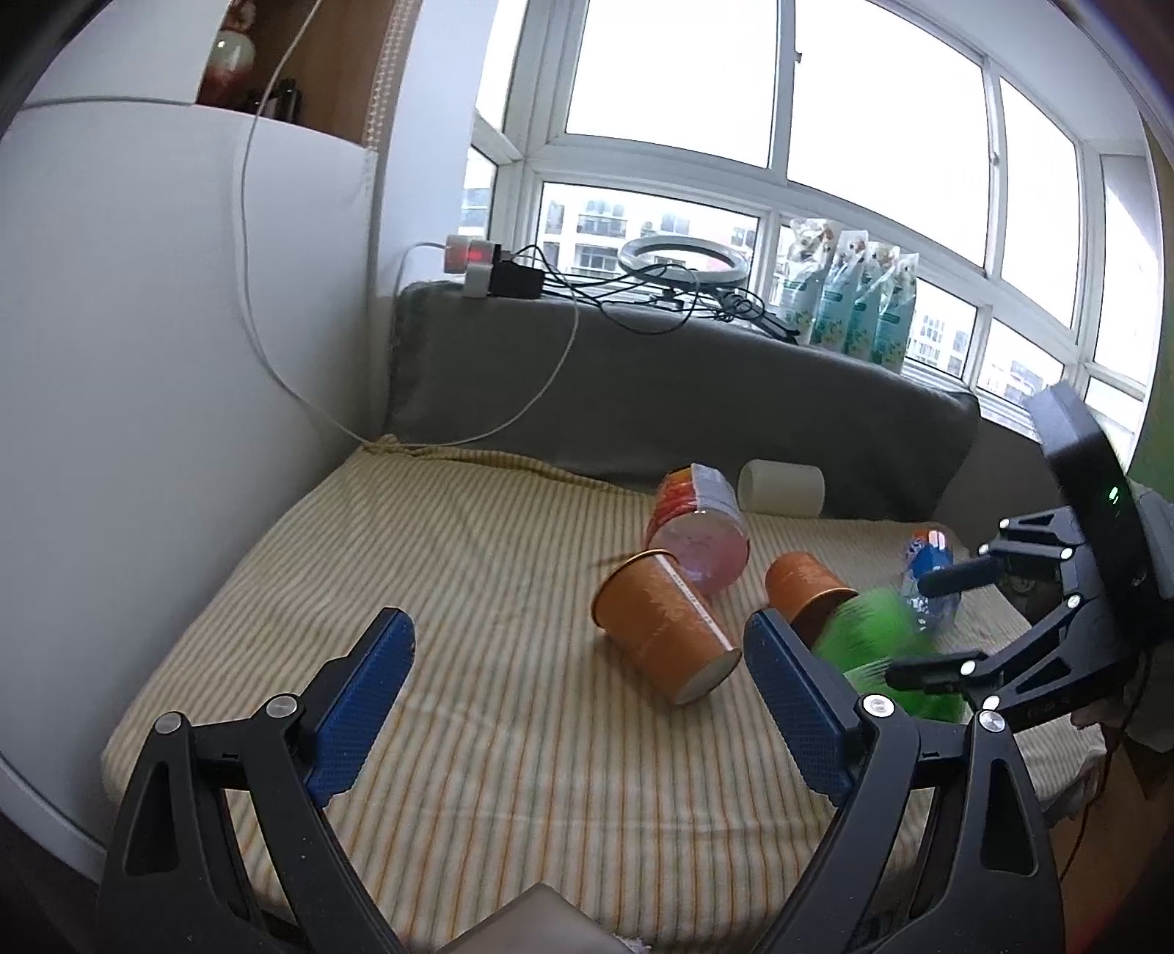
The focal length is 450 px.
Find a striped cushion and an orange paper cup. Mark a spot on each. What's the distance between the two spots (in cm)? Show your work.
Striped cushion: at (523, 759), depth ~ 21.0 cm
Orange paper cup: at (650, 610), depth ~ 25.8 cm
Gap in the image plane ~ 10.3 cm
Depth gap = 25.8 - 21.0 = 4.8 cm
Straight-line distance = sqrt(gap in the image plane**2 + depth gap**2) = sqrt(10.3**2 + 4.8**2) = 11.4 cm
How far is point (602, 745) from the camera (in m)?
0.224
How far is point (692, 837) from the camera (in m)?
0.171
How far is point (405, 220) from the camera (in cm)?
52.3
